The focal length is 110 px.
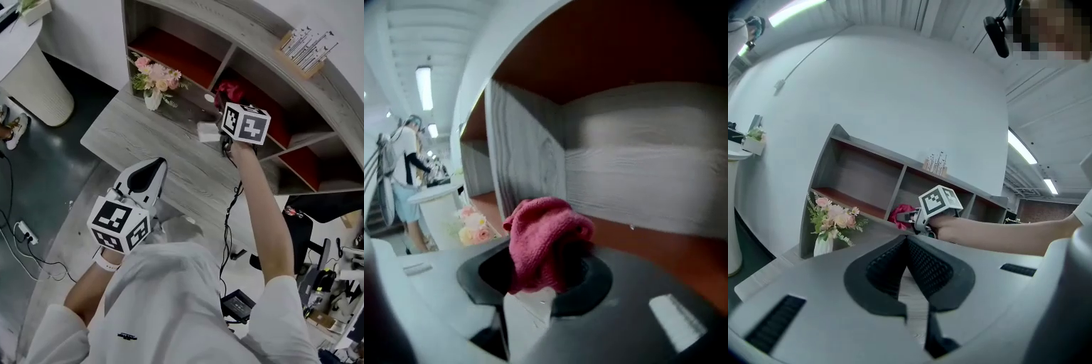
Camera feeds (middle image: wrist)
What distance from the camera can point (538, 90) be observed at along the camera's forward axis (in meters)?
0.12

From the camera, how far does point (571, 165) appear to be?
7.62 inches

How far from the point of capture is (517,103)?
0.360 ft

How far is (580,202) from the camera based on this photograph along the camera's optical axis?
0.647 feet

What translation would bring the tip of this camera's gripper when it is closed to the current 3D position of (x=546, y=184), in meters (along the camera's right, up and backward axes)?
(0.019, 0.050, -0.062)

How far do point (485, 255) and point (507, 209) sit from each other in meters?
0.06

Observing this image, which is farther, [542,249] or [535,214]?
[535,214]

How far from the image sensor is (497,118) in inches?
3.80

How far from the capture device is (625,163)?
0.439ft

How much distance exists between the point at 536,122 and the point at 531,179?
8.1 cm

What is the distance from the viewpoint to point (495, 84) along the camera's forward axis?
0.09m

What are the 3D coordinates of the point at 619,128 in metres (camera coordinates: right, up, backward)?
(0.103, 0.073, -0.126)

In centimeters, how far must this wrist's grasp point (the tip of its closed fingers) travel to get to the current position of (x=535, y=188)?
6.3

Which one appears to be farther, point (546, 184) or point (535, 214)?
point (546, 184)

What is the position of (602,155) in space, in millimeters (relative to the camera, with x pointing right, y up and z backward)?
(86, 40, -153)

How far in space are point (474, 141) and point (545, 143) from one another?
32.0cm

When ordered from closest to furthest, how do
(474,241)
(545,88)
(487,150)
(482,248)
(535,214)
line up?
(482,248) → (535,214) → (545,88) → (474,241) → (487,150)

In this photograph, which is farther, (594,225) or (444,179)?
(444,179)

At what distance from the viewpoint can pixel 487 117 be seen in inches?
3.68

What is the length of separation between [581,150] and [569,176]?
52 mm

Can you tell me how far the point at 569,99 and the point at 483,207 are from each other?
0.30m

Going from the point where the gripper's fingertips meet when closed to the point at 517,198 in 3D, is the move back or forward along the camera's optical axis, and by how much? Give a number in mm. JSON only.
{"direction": "forward", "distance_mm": 23}

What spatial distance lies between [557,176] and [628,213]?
12.9 centimetres

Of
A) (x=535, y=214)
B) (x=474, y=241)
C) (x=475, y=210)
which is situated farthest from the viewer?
(x=475, y=210)

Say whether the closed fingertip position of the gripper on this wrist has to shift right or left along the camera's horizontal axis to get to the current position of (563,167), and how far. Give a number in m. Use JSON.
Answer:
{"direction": "right", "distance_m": 0.050}

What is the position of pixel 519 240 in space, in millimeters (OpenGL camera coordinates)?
(-21, -49, -81)

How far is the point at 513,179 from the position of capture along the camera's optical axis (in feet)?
0.40
